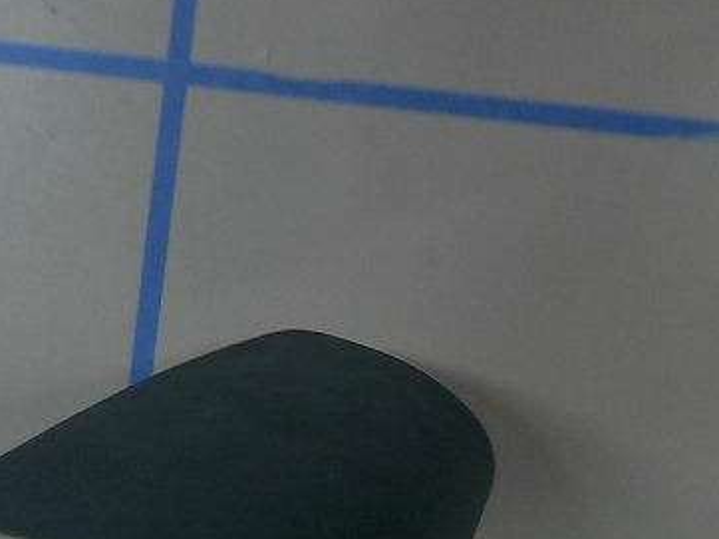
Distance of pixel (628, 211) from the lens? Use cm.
36.7 centimetres.
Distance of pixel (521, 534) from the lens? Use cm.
38.0 centimetres.
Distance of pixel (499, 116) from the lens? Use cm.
36.2 centimetres.
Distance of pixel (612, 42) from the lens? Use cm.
36.1 centimetres.
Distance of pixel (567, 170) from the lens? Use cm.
36.5 centimetres.
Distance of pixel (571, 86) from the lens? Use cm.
36.2 centimetres.
